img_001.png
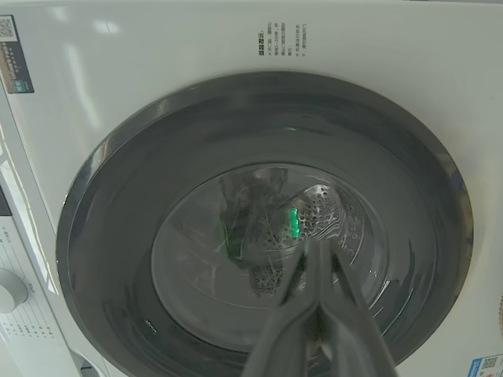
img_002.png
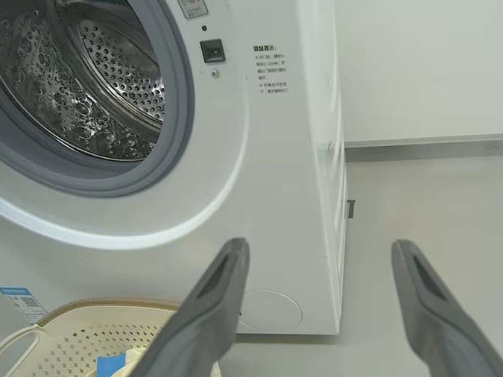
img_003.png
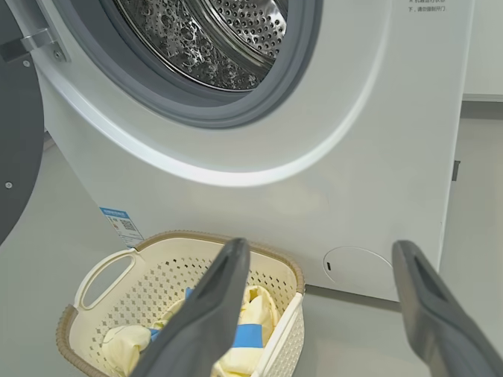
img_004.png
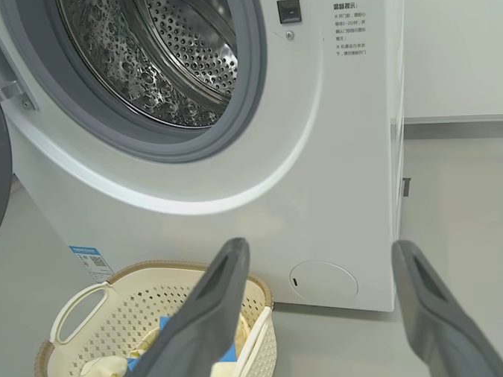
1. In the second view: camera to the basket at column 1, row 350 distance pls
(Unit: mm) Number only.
495
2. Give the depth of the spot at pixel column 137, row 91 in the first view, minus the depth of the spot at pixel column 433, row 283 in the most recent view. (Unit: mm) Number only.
270
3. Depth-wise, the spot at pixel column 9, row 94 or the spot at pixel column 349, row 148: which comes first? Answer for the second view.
spot at pixel column 9, row 94
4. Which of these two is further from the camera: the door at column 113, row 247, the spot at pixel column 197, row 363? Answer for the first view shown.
spot at pixel column 197, row 363
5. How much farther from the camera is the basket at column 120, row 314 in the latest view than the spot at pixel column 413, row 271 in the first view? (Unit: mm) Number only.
165
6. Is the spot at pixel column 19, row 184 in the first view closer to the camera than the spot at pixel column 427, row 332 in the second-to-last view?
no
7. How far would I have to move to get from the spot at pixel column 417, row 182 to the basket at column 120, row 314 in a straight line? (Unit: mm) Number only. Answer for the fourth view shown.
672
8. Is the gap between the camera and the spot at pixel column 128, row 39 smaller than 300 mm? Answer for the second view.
no
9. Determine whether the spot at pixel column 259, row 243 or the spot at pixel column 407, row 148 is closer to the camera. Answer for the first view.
spot at pixel column 407, row 148
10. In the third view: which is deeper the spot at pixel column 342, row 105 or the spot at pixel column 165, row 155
spot at pixel column 165, row 155
